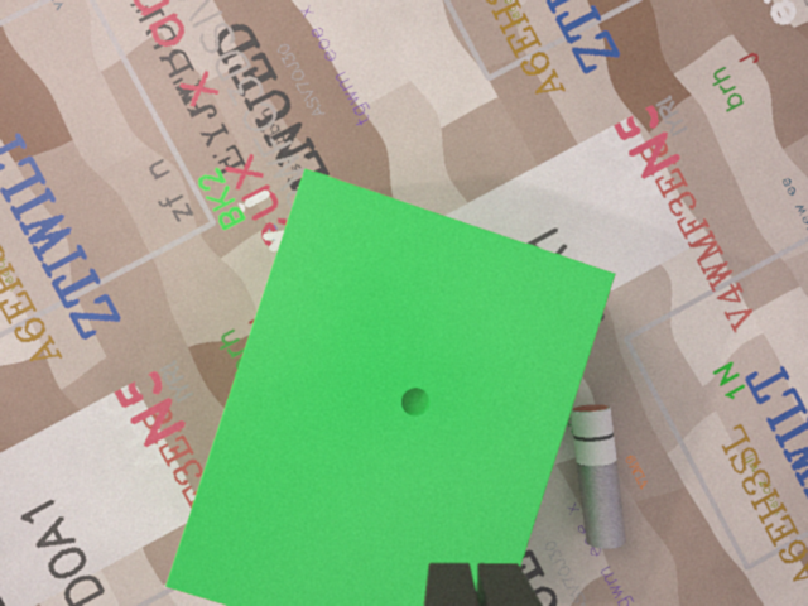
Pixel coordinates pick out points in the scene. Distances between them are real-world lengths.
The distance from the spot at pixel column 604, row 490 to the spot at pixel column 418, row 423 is 0.08 metres.
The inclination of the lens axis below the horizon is 87 deg.
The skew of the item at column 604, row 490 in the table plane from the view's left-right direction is 83 deg.
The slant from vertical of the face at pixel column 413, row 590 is 90 deg.
